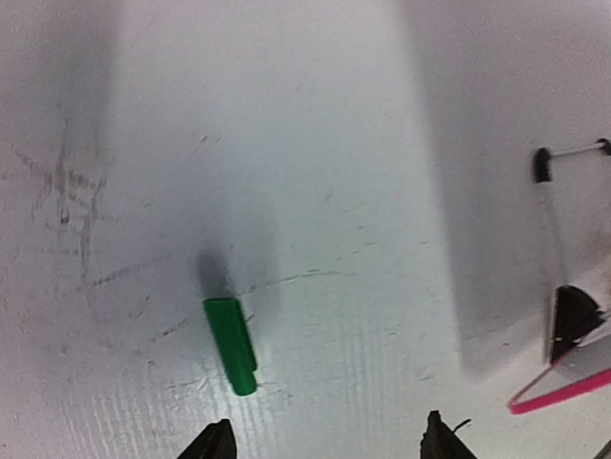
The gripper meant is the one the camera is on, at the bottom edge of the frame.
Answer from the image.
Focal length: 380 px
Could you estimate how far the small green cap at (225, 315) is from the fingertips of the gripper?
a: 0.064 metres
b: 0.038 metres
a
